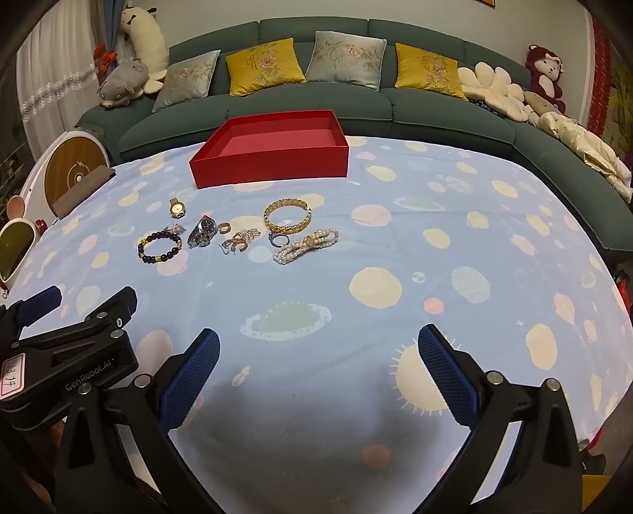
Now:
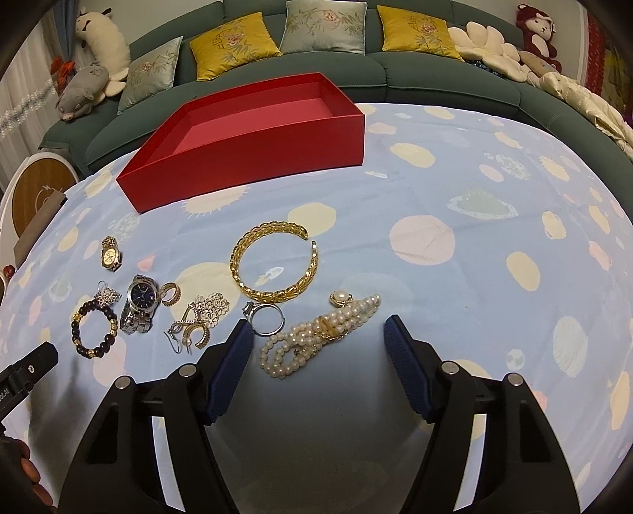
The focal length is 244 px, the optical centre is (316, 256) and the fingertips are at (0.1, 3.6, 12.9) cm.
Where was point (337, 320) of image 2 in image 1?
[315, 236]
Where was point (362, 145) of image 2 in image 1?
[346, 165]
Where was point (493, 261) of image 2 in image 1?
[415, 230]
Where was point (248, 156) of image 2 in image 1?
[276, 164]
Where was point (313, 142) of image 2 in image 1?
[315, 161]
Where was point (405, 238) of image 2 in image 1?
[360, 214]
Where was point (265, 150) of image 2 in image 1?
[286, 161]
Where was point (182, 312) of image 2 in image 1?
[232, 236]
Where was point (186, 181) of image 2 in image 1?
[233, 173]
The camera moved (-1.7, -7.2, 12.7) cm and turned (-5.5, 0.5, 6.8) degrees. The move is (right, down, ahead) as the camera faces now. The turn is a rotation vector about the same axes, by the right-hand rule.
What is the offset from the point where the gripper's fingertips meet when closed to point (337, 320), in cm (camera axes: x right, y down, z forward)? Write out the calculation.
In image 1: (315, 236)
Lens distortion: small
Without the rotation = (315, 236) rotated by (5.5, -0.5, -6.8) degrees = (309, 213)
Shift in y = 213 − 320 = -107 px
Pixels from centre = 213 − 256 = -43 px
Depth = (focal length × move down − pixels from centre × move ahead) ÷ shift = (244 × (-7.2) − (-43) × 12.7) ÷ (-107) = (-1756.8 − (-546.1)) ÷ (-107) = -1210.7 ÷ (-107) = 11.3 cm
Right of the camera = (x − centre x) × depth ÷ focal length = (337 − 316) × 11.3 ÷ 244 = 1.0 cm
Down from the camera = (y − centre y) × depth ÷ focal length = (320 − 256) × 11.3 ÷ 244 = 3.0 cm
Offset = (right, down, depth) − fingertips = (1.0, 3.0, 11.3) − (0.1, 3.6, 12.9) = (0.9, -0.6, -1.6) cm
Between the fingers? maybe
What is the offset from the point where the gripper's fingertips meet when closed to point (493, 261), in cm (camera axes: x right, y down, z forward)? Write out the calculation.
In image 1: (415, 230)
Lens distortion: too large to triangulate
Depth ≈ 13.6 cm
Right of the camera ≈ 12.2 cm
Down from the camera ≈ 0.3 cm
Offset = (right, down, depth) − fingertips = (12.2, 0.3, 13.6) − (0.1, 3.6, 12.9) = (12.1, -3.3, 0.7) cm
Between the fingers? no
